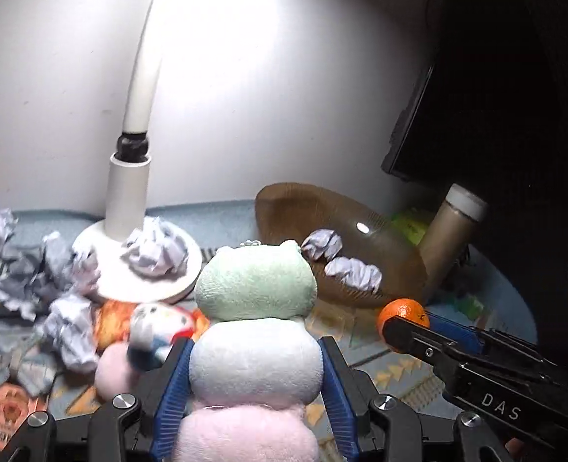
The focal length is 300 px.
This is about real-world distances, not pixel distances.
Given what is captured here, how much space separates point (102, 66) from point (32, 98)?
9.4 cm

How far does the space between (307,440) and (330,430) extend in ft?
0.633

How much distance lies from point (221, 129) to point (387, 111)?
0.325 m

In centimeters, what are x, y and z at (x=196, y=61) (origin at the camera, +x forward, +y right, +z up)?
(32.9, -10.3, 21.8)

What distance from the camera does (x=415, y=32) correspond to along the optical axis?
45.1 centimetres

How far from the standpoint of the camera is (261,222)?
370 mm

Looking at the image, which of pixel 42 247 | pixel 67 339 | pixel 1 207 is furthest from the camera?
pixel 1 207

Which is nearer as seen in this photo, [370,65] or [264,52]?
[264,52]

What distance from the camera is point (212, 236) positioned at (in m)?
0.430

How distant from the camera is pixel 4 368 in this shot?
13.8 cm

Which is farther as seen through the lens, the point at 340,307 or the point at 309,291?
the point at 340,307

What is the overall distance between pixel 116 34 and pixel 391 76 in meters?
0.452

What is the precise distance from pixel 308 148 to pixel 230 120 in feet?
0.486

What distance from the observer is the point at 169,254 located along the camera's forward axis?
0.936 ft

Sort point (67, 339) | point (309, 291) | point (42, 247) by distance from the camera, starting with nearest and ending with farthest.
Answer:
1. point (309, 291)
2. point (67, 339)
3. point (42, 247)

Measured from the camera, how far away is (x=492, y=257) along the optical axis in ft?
1.908

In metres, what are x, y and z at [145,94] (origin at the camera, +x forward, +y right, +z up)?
(0.259, -0.133, 0.140)

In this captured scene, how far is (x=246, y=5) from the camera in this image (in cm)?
31.3

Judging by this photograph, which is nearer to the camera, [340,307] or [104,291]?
[104,291]

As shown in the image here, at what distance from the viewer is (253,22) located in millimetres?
332

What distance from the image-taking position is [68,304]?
190 millimetres

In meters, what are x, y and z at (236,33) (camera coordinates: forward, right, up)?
(0.331, -0.054, 0.258)

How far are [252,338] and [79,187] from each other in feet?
1.179
